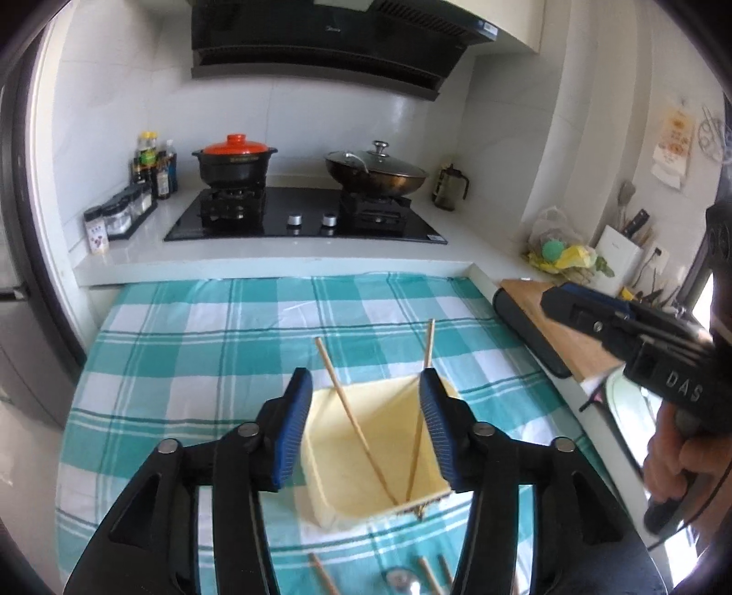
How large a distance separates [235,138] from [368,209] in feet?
1.441

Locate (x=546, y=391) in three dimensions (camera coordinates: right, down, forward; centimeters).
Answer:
(35.7, 17.2, 45.1)

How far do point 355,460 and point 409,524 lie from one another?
0.355 feet

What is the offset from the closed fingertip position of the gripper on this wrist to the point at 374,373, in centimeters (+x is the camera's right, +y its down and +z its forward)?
(1.6, 7.5, 30.3)

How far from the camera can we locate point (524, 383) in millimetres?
460

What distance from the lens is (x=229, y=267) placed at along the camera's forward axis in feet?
1.754

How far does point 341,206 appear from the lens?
0.845 metres

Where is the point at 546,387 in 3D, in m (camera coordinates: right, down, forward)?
(0.363, 0.167, 0.459)

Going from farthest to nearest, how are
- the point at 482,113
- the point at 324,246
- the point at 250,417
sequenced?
1. the point at 482,113
2. the point at 324,246
3. the point at 250,417

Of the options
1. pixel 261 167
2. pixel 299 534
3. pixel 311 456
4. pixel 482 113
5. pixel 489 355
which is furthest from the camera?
pixel 482 113

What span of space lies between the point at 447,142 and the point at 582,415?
3.643 ft

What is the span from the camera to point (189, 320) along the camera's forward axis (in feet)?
1.450

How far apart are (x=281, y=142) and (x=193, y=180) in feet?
1.193

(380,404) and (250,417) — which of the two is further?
(250,417)

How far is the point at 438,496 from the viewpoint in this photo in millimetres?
195

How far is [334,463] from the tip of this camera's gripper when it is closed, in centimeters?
23.9

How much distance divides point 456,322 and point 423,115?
876mm

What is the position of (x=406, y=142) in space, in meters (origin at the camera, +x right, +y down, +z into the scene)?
(0.172, -0.648, 1.003)

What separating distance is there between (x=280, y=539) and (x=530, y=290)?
686mm

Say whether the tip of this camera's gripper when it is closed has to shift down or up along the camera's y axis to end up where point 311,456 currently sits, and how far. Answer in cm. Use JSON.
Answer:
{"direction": "down", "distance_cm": 8.8}

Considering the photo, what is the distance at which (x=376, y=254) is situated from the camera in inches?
25.07

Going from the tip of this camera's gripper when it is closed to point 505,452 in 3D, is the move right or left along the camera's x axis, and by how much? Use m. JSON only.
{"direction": "right", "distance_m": 0.043}

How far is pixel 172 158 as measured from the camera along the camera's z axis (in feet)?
2.401

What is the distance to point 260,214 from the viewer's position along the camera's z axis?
0.704m

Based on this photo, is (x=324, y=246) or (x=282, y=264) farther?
(x=324, y=246)

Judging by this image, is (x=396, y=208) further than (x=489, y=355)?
Yes

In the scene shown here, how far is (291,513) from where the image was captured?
0.244m
